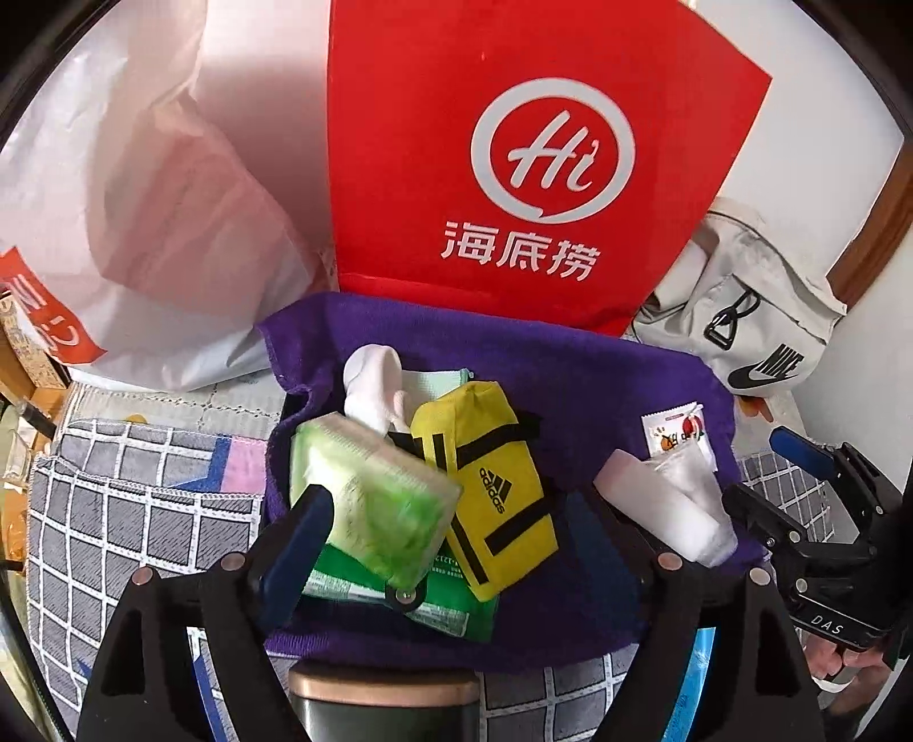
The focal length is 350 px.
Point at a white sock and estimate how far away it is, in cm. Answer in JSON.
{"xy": [371, 388], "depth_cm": 16.9}
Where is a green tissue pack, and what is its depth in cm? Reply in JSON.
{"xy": [371, 490], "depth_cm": 13.4}
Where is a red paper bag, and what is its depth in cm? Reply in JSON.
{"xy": [513, 160], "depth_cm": 14.2}
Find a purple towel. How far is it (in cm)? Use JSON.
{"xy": [600, 371], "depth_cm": 26.0}
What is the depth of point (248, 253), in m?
0.159
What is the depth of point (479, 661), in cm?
13.0
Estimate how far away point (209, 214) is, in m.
0.123
